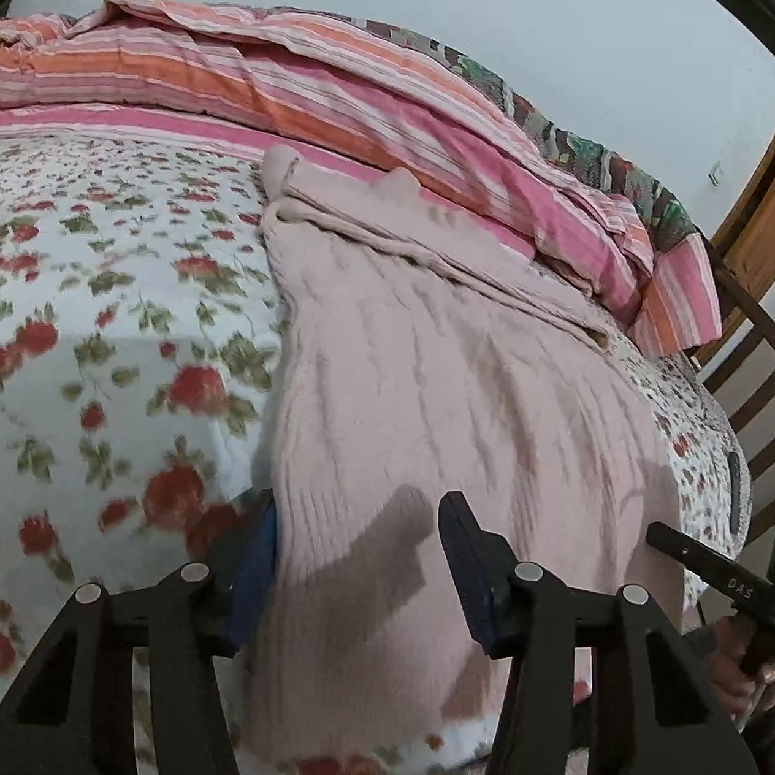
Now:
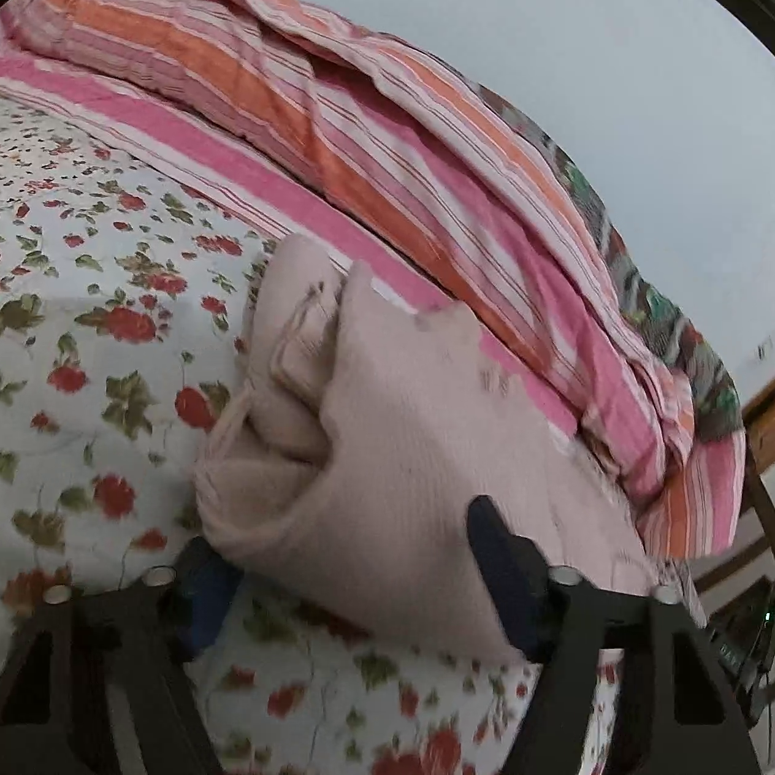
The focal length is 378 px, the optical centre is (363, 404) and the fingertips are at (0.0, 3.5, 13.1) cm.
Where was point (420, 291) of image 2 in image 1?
[367, 173]
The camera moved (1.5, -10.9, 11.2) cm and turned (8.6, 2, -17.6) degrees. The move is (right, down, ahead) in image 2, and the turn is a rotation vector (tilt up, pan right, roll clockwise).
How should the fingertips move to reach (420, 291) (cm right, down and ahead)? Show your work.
In image 1: (367, 173)
Lens distortion: too large to triangulate
Depth by eye ~ 35.0 cm
Right of the camera ~ 5.6 cm
Down from the camera ~ -10.8 cm
From the fingertips = (right, down, depth) - fingertips = (5.6, -10.8, 35.0) - (0.0, 3.5, 13.1) = (5.6, -14.3, 21.9) cm
Between the fingers? no
